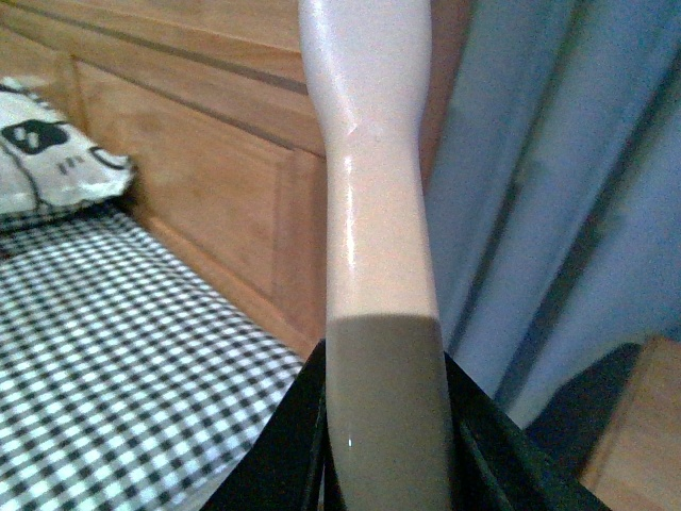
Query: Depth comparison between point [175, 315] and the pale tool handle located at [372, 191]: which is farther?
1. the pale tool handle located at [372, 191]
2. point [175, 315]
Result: 2. point [175, 315]
